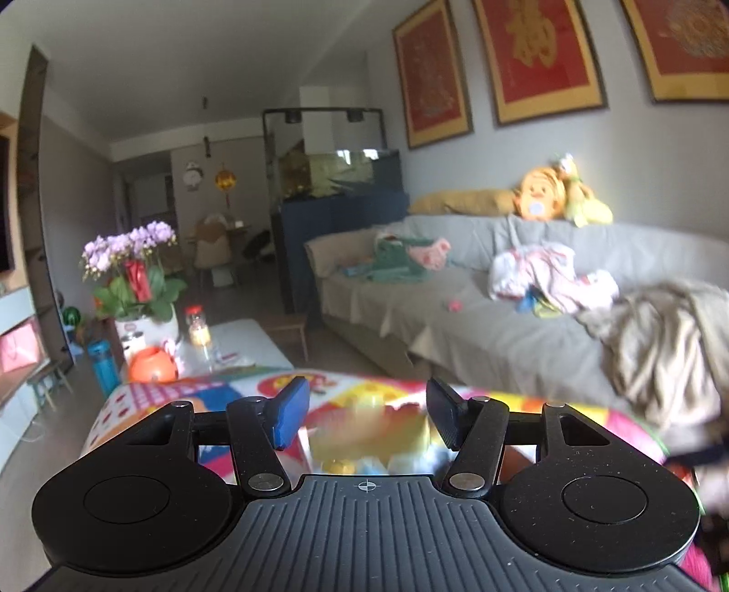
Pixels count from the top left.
Query: Let me know the depth of pixel x=513, y=107.
(A) 2.9 metres
(B) 1.5 metres
Result: B
Query: I'm trying to tell which is farther from the camera, pixel x=118, y=270 or pixel x=484, y=97.
(A) pixel x=118, y=270
(B) pixel x=484, y=97
Result: B
Query: Estimate how far from the lens pixel x=426, y=104 is.
(A) 2.1 metres
(B) 1.2 metres
Result: A
Query: Could you tell me how far apart pixel x=229, y=226 and pixel x=484, y=97 really are?
(A) 6.9 metres
(B) 3.2 metres
Result: B
